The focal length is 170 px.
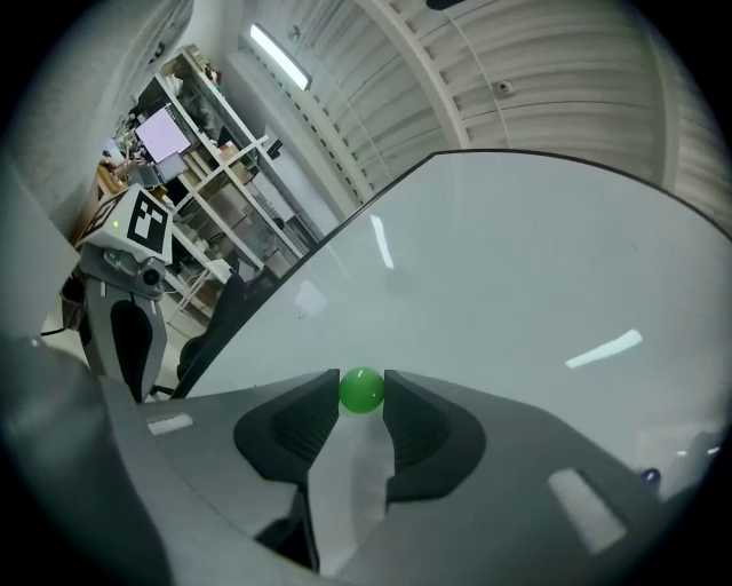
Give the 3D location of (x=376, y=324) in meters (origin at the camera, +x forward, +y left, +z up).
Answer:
(0.160, -0.011, -0.032)

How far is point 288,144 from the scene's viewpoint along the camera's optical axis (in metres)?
2.05

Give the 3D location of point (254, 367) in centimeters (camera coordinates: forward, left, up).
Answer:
(18.0, 13.6, -9.6)

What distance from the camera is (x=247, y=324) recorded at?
0.24m

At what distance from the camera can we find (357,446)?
0.335 ft

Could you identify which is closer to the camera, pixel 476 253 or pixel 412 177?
pixel 476 253

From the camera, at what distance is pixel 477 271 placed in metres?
0.15

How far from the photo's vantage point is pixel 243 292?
26.73 inches

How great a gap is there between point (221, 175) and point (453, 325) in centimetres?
228.9

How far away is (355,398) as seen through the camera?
0.10 m

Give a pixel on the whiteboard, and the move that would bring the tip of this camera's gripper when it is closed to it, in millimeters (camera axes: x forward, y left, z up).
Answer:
(516, 299), offset (11, -134, 45)

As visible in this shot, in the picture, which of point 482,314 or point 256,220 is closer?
point 482,314

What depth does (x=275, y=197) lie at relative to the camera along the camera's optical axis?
2907 mm

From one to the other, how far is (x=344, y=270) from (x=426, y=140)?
6.017ft

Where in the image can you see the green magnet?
(361, 392)

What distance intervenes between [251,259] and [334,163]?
1905mm

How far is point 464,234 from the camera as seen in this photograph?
0.18 meters

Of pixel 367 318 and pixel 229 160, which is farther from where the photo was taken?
pixel 229 160

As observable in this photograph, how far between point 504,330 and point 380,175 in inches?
96.18
